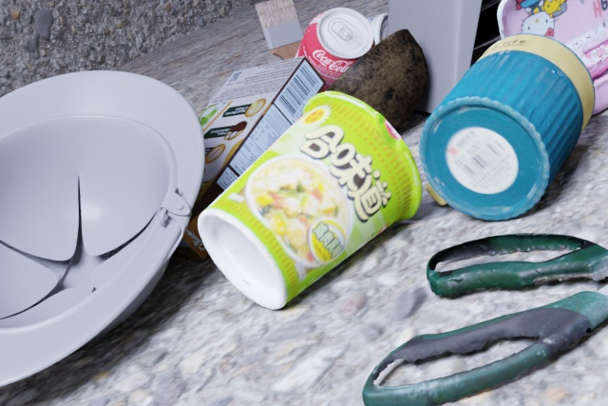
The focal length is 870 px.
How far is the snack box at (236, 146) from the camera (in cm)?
71.0
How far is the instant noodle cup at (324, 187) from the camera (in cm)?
52.2
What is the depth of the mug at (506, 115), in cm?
54.1
